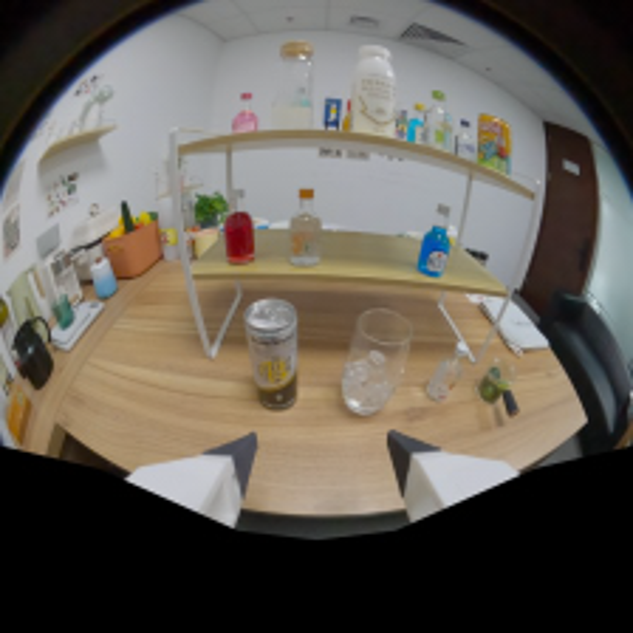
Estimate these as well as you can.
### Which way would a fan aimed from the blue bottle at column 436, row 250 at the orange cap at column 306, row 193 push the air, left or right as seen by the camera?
left

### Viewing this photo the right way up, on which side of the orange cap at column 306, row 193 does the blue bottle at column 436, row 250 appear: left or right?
right

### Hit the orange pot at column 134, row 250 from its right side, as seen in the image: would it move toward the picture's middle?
no

